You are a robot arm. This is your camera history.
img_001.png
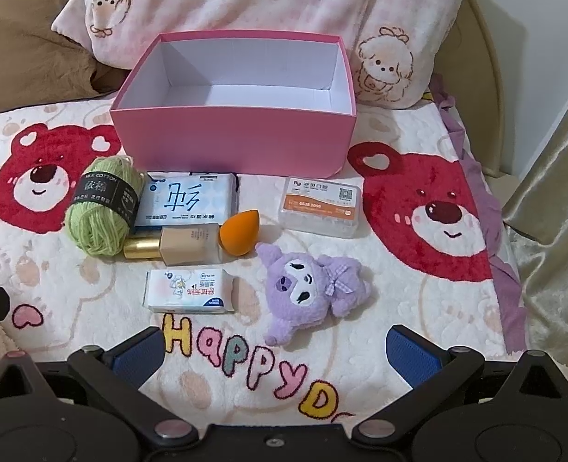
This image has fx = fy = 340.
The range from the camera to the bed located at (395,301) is 0.341m.
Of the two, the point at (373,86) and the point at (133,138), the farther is the point at (373,86).
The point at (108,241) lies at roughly 0.329m from the camera.
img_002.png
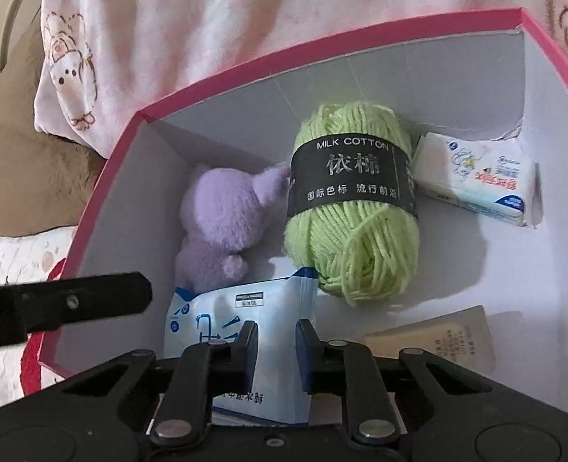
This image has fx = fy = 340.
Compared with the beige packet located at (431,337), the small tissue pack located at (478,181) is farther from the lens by 0.038m.
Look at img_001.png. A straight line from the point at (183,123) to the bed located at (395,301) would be 0.295m long.
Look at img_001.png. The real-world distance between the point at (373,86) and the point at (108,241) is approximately 0.440m.
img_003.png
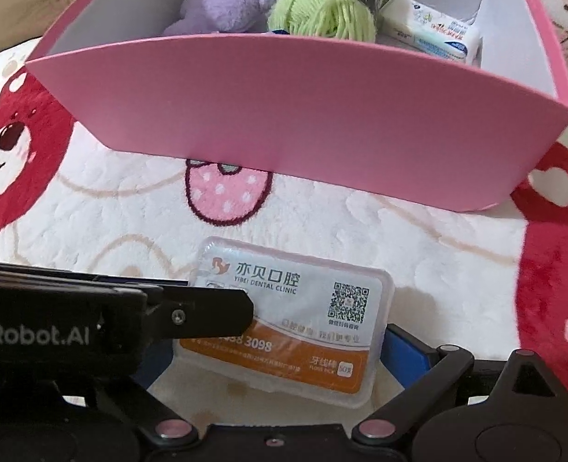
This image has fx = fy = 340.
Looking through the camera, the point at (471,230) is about 0.175m away.
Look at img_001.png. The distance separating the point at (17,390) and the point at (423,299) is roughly 0.357m.
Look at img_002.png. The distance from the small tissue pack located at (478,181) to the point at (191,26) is 0.234m.
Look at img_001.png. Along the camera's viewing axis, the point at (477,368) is 0.074m out.
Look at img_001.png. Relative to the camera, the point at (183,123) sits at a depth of 0.351m.
